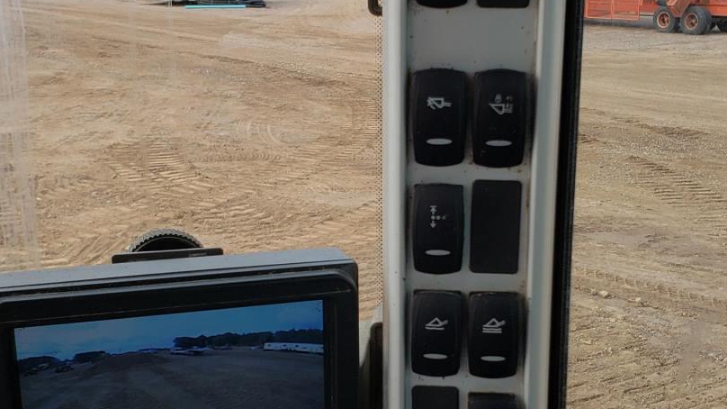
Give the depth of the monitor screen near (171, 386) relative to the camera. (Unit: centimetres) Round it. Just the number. 76
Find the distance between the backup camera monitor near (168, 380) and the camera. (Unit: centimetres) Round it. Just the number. 76
